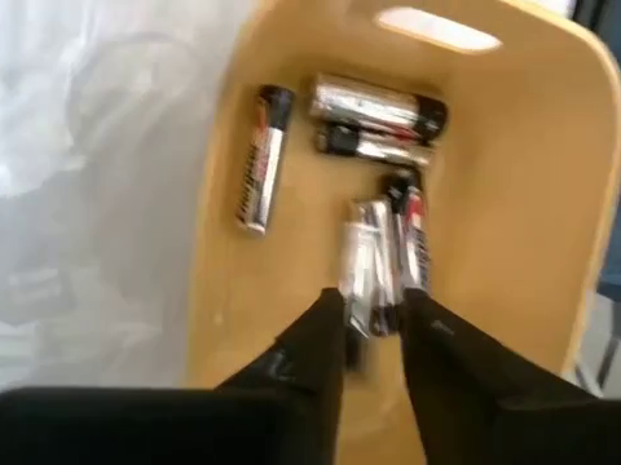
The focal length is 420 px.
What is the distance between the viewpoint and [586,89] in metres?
0.109

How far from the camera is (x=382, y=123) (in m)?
0.138

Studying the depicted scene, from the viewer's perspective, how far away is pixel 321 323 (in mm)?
82

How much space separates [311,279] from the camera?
154 millimetres

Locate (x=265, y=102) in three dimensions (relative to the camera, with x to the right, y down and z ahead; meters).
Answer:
(-0.014, -0.040, 0.129)

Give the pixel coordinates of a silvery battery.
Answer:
[361, 265]

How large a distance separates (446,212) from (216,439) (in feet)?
0.465

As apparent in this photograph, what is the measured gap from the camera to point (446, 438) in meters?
0.068

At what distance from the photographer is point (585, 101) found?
11.2cm

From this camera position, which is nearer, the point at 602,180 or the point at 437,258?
the point at 602,180

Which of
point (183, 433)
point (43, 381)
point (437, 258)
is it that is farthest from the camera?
point (437, 258)

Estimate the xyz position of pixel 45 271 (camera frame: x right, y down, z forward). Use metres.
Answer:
(-0.077, 0.011, 0.122)

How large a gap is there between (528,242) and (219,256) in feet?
0.330

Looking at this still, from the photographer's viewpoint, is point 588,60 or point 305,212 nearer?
point 588,60

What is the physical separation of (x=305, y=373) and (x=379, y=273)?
79 mm

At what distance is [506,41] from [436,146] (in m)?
0.048

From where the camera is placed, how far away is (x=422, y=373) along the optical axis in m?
0.079

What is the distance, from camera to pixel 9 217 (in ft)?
0.381
